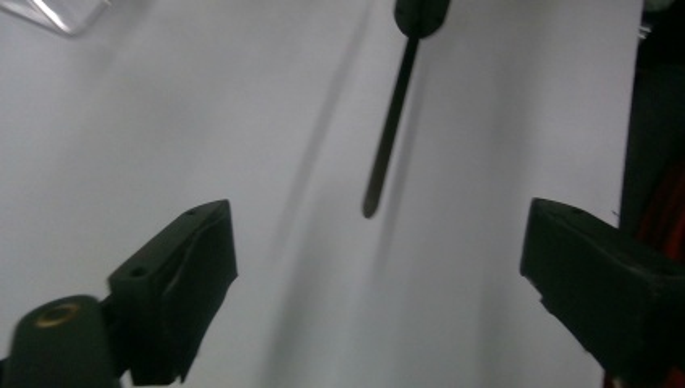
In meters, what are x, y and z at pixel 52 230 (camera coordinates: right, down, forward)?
(-0.135, 0.017, 0.161)

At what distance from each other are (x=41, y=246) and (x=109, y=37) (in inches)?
4.64

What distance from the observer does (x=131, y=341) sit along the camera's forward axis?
62 millimetres

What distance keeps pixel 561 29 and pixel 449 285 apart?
0.176 metres

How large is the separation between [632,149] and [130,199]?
0.341m

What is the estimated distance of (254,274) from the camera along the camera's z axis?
0.161 meters

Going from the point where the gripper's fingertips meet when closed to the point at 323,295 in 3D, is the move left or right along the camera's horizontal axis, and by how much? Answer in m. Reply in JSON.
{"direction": "left", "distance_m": 0.019}

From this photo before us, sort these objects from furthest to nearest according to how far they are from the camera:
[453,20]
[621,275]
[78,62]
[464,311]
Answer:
[453,20]
[78,62]
[464,311]
[621,275]

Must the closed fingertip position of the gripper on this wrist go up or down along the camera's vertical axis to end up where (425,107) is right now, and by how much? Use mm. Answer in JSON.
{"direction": "up", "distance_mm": 54}

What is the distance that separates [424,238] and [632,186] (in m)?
0.194

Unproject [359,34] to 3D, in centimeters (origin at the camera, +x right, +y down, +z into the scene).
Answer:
(1.1, -9.4, 20.6)

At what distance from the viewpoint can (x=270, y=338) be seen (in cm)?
15.3

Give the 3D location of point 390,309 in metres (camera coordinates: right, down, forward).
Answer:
(0.022, 0.053, 0.159)

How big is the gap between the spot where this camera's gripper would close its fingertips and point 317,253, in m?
0.061

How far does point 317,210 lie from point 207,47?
0.375 ft

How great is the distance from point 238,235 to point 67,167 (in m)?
0.093

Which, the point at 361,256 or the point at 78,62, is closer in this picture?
the point at 361,256

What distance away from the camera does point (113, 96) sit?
18.4cm

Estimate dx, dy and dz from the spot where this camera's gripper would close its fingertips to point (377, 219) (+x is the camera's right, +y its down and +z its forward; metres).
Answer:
(0.007, 0.006, 0.060)

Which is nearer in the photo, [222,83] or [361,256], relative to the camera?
[361,256]

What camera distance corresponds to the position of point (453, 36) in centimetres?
21.0

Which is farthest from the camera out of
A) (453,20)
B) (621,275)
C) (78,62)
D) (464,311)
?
(453,20)

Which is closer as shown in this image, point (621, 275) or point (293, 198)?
point (621, 275)

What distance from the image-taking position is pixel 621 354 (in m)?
0.067

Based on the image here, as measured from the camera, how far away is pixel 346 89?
0.637 ft

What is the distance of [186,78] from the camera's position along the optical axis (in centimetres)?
19.0

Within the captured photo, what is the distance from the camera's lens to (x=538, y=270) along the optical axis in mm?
90
